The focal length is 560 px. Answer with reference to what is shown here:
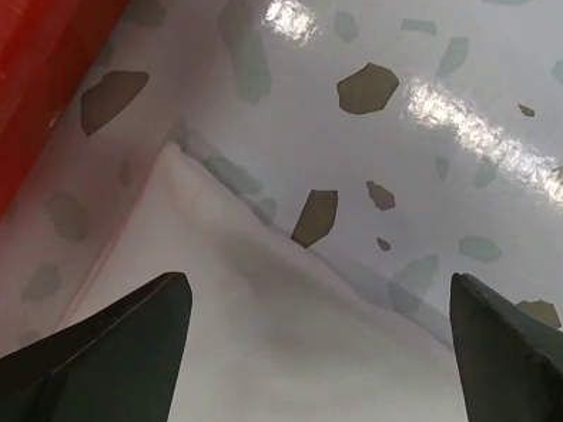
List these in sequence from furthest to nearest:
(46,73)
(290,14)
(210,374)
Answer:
(210,374) → (290,14) → (46,73)

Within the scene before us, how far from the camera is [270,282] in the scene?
184mm

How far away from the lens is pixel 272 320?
0.187m

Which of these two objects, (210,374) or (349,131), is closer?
(349,131)

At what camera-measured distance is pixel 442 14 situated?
159 millimetres

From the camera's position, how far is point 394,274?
0.178m

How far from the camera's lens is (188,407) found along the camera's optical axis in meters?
0.198

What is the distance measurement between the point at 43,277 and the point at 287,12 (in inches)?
4.66

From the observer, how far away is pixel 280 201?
0.178 meters

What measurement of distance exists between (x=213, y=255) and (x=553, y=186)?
0.111 meters

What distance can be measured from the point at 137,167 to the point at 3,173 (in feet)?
0.122

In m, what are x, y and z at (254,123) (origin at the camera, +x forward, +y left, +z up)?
(0.174, 0.008, 0.027)

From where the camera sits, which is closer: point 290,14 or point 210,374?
point 290,14

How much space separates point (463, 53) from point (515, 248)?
0.063 metres

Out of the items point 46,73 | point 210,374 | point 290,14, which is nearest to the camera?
point 46,73

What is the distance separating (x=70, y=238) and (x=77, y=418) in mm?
109

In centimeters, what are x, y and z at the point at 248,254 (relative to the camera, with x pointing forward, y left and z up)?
(18.3, 1.0, -1.4)

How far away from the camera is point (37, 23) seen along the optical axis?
101 mm

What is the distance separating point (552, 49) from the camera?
0.156m

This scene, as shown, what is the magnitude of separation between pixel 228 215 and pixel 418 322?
7.1 cm

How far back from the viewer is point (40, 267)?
195 millimetres

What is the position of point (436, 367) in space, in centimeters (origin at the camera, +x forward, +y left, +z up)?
(18.2, -5.2, -5.2)

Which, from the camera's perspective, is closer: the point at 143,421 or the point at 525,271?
the point at 143,421
